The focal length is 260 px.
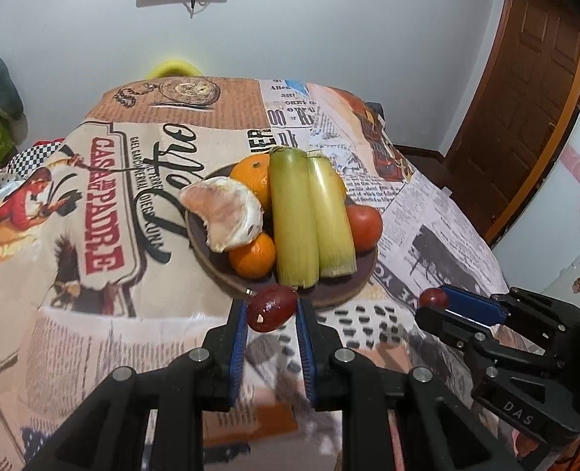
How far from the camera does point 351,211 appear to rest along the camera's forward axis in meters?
0.240

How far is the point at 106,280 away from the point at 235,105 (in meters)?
0.411

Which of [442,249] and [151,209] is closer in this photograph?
[151,209]

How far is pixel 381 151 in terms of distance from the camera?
1.419 ft

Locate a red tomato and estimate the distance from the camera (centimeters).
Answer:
(364, 226), 23.4 centimeters

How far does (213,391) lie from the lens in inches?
2.47

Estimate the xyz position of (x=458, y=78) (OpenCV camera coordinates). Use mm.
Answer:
(1319, -1207, 1393)

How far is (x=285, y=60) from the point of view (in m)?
1.099

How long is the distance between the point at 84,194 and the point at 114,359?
193 mm

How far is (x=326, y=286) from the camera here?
218 millimetres

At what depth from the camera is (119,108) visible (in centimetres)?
34.4

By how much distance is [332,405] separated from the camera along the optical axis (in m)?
0.065

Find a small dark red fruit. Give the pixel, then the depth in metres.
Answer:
(271,307), 0.114 metres

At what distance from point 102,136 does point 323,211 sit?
13.82 inches

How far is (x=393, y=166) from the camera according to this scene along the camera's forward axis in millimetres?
406

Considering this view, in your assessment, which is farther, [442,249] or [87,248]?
[442,249]

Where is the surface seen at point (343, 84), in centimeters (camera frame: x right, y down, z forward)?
(31.9, -87.4, 129.4)

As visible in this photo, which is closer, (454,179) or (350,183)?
(350,183)

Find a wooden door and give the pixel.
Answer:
[532, 96]

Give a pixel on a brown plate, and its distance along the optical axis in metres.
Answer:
(339,293), 0.210 metres

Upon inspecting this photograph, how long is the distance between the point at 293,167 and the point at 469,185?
2130 mm
